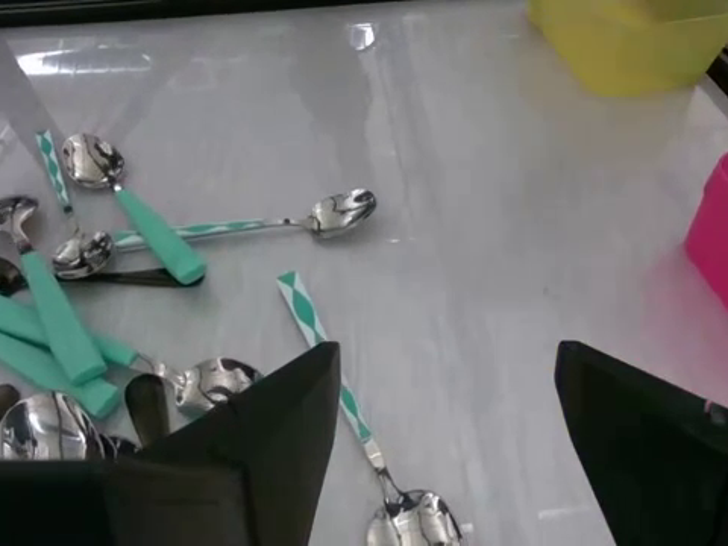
Q: Depth check: which is nearer the camera, pixel (489, 293) or pixel (357, 69)?
A: Pixel (489, 293).
Q: From where this photo was taken, how far away is pixel (254, 85)?
A: Around 454 millimeters.
Q: Which is farther away in this picture, the striped-handled spoon at (304, 308) or pixel (131, 448)?
A: The striped-handled spoon at (304, 308).
Q: Pixel (390, 161) or pixel (569, 457): which one is farther away from the camera?
A: Pixel (390, 161).
Q: Tell me if pixel (99, 291) is nearer to the camera than 140 millimeters. Write 1 for yes and 0 for no.
A: 0
